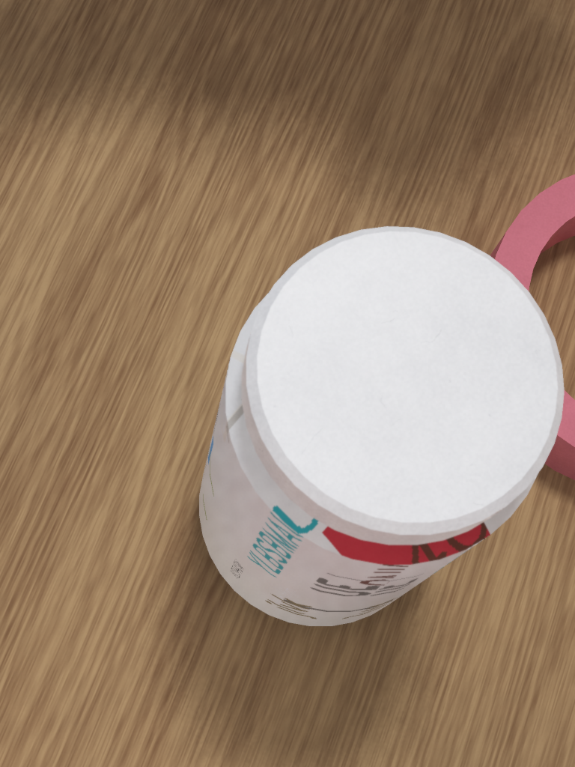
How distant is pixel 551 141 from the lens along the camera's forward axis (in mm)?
425

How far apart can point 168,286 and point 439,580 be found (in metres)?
0.122

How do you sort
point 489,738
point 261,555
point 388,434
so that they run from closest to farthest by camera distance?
point 388,434 < point 261,555 < point 489,738

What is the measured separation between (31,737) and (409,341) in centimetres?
17.2

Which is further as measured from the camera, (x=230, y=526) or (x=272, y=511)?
(x=230, y=526)

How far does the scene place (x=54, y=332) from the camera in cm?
38.5

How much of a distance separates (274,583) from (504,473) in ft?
0.296

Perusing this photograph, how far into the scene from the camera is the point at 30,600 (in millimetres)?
361

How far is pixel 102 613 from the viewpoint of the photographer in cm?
36.2

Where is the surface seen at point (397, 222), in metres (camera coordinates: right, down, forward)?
(0.036, -0.052, 0.409)

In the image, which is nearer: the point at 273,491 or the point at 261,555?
the point at 273,491

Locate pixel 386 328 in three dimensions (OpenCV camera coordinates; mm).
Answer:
(20, -11, 252)

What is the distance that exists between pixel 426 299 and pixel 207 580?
144 mm

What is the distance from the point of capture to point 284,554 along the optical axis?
28.2cm

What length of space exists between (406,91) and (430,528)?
0.726 feet

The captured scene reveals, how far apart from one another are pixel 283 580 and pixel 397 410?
7.7 cm

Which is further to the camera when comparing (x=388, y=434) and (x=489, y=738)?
(x=489, y=738)

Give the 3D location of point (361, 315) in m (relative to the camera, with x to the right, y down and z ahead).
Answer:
(0.015, -0.013, 0.252)

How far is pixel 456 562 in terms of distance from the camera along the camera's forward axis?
0.378 m

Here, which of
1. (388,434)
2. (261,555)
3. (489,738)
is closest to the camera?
(388,434)

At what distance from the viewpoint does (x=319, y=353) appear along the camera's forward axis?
249 mm

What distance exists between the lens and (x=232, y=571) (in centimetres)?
34.4

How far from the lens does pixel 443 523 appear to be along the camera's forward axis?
0.795ft
